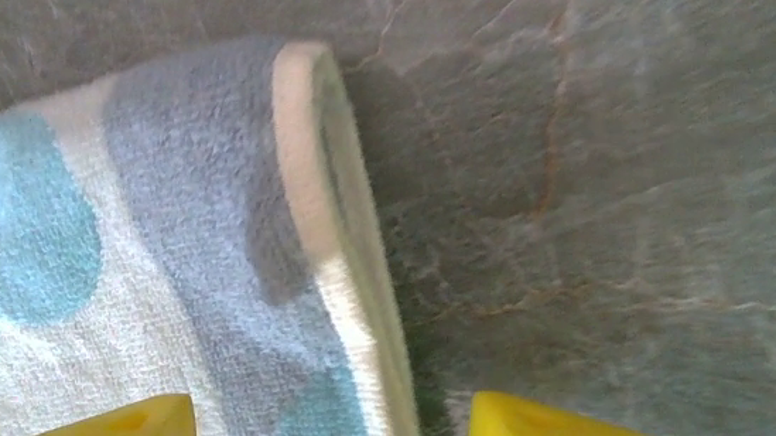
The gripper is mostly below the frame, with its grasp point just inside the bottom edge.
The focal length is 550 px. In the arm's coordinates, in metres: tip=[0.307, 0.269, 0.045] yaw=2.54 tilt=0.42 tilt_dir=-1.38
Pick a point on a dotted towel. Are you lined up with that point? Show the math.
Dotted towel: pixel (154, 300)
Where the gripper would land: (344, 398)
Gap right in the image ~ -0.039 m
Gap up in the image ~ 0.014 m
Image right, in the arm's axes = (cos(yaw), sin(yaw)) = (cos(2.54), sin(2.54)) = (-0.824, 0.566)
Image up, in the arm's axes = (-sin(yaw), cos(yaw)) = (-0.566, -0.824)
Move = gap right * image right + gap up * image up = -0.039 * (-0.824, 0.566) + 0.014 * (-0.566, -0.824) = (0.024, -0.034) m
Target = tip + move = (0.307, 0.269) + (0.024, -0.034) = (0.331, 0.235) m
Length of the move = sqrt(0.024**2 + (-0.034)**2) = 0.042 m
Lined up (within 0.02 m)? 0.042 >= 0.02, so no
